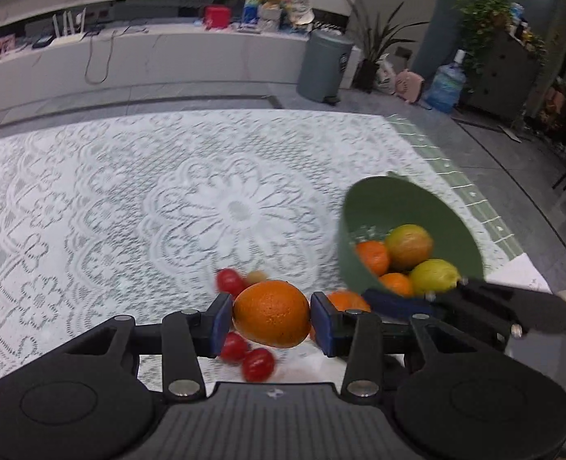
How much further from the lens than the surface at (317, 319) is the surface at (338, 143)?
0.44 meters
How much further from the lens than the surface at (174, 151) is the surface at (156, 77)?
0.97 meters
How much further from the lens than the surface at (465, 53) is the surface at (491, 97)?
0.44 meters
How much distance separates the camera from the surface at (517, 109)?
2.57 meters
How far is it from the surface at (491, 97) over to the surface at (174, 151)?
3.20 meters
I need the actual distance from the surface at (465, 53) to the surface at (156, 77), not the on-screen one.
2.37 meters
